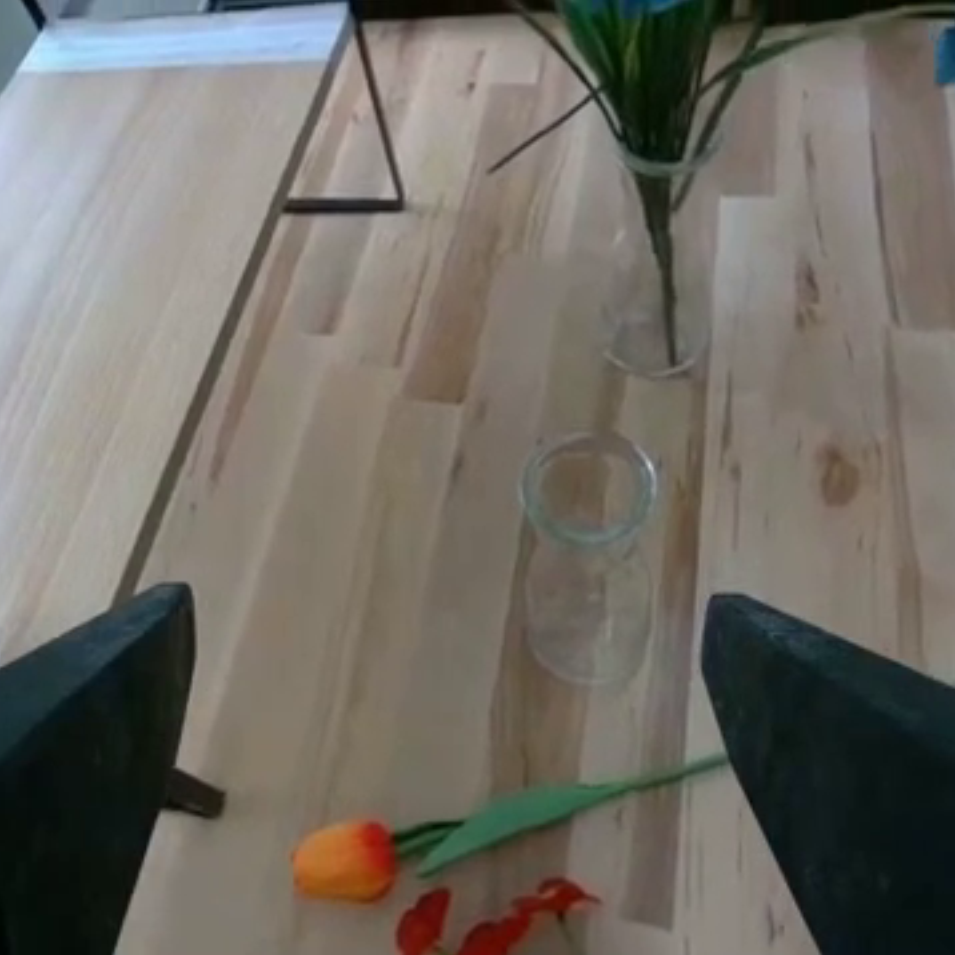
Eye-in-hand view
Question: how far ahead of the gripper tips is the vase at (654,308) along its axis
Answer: 0.415 meters.

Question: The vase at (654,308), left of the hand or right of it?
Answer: I'd say right.

